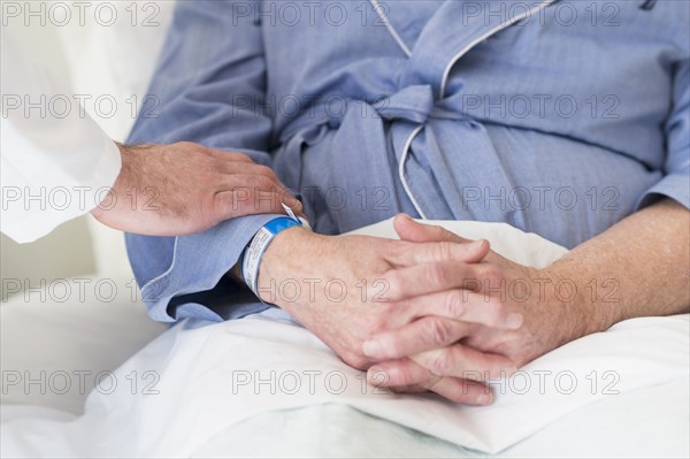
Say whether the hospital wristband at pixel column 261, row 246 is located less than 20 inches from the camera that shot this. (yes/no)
no
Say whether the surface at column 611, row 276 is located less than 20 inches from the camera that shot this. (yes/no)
no
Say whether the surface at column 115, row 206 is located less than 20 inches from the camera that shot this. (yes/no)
no
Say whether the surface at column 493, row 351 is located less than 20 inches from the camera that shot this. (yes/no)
no
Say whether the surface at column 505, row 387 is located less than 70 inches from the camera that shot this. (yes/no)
yes
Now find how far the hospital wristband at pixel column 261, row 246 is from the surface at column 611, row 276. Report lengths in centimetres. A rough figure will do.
29 centimetres
